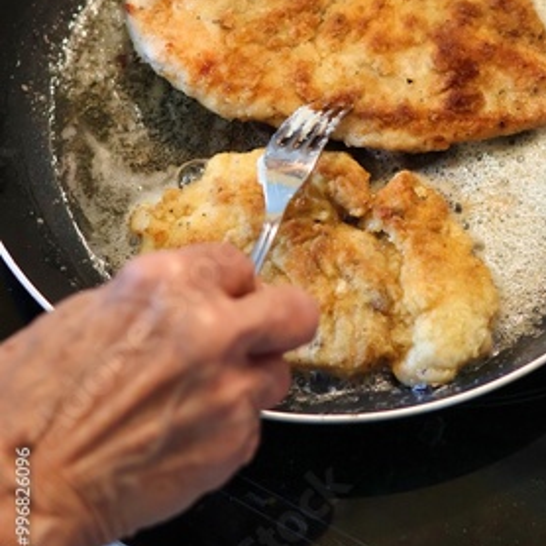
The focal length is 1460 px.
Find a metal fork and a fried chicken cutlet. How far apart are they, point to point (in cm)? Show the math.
Metal fork: pixel (289, 165), depth ~ 56.1 cm
Fried chicken cutlet: pixel (350, 28), depth ~ 59.9 cm
Offset in the image plane ~ 6.2 cm
Depth offset = 59.9 - 56.1 = 3.8 cm
Total distance = sqrt(offset in the image plane**2 + depth offset**2) = sqrt(6.2**2 + 3.8**2) = 7.3 cm
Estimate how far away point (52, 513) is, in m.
0.408
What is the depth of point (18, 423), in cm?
40.9
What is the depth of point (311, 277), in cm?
54.8
